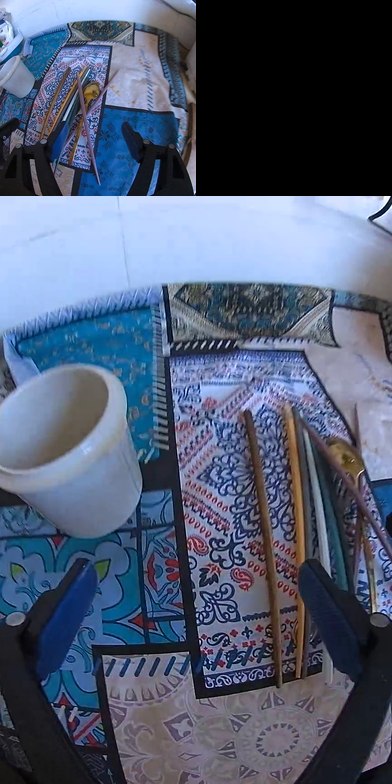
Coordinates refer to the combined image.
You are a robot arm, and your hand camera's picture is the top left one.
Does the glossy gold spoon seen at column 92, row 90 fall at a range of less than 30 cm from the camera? Yes
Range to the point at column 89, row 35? 29.4 cm or so.
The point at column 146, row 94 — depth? The camera is 19.0 cm from the point at column 146, row 94.
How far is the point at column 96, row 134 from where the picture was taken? The camera is 16.3 cm from the point at column 96, row 134.
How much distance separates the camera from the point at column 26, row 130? 16.7 cm.
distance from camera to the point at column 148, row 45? Depth: 25.4 cm.
